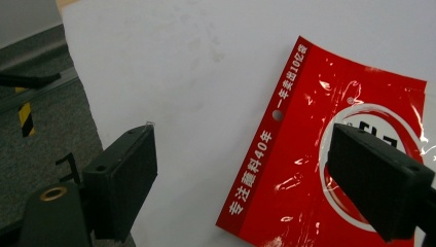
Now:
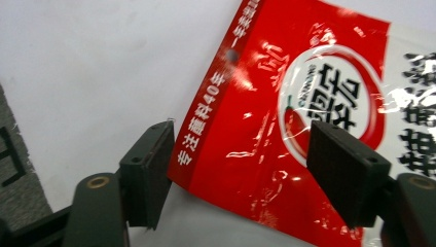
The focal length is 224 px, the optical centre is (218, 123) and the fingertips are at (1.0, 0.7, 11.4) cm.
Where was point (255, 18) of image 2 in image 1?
[296, 81]
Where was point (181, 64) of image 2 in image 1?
[234, 124]
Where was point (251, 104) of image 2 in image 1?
[295, 159]
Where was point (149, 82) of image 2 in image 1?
[207, 139]
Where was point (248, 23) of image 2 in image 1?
[290, 86]
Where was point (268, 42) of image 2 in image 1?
[309, 102]
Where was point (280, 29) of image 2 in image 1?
[318, 90]
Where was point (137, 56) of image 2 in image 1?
[196, 116]
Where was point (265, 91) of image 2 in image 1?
[307, 147]
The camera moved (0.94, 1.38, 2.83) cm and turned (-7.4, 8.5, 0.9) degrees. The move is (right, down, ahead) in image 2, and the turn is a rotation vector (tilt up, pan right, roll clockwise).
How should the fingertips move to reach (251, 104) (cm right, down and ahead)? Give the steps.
Same point in image 1: (295, 159)
Lens distortion: small
Corrected for the turn = (295, 159) rotated by (7.4, -8.5, -0.9) degrees = (259, 128)
Parallax in y = 128 - 104 = 24 px
Pixels from centre = 128 - 123 = 5 px
Depth = (focal length × move down - pixels from centre × move ahead) / parallax = (224 × 1.38 - 5 × 2.83) / 24 = (309.12 - 14.15) / 24 = 294.97 / 24 = 12.3 cm
Right of the camera = (x - centre x) × depth / focal length = (251 - 218) × 12.3 / 224 = 1.8 cm
Down from the camera = (y - centre y) × depth / focal length = (104 - 123) × 12.3 / 224 = -1.0 cm
From the fingertips = (right, down, depth) - fingertips = (1.8, -1.0, 12.3) - (1.0, 0.7, 11.4) = (0.8, -1.7, 0.9) cm
Between the fingers? maybe
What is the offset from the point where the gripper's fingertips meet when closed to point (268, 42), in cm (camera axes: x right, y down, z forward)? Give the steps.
Same point in image 1: (309, 102)
Lens distortion: small
Corrected for the turn = (309, 102) rotated by (7.4, -8.5, -0.9) degrees = (273, 73)
Parallax in y = 73 - 42 = 31 px
Pixels from centre = 73 - 123 = -50 px
Depth = (focal length × move down - pixels from centre × move ahead) / parallax = (224 × 1.38 - (-50) × 2.83) / 31 = (309.12 - (-141.5)) / 31 = 450.62 / 31 = 14.5 cm
Right of the camera = (x - centre x) × depth / focal length = (268 - 218) × 14.5 / 224 = 3.2 cm
Down from the camera = (y - centre y) × depth / focal length = (42 - 123) × 14.5 / 224 = -5.2 cm
From the fingertips = (right, down, depth) - fingertips = (3.2, -5.2, 14.5) - (1.0, 0.7, 11.4) = (2.2, -5.9, 3.1) cm
Between the fingers? no
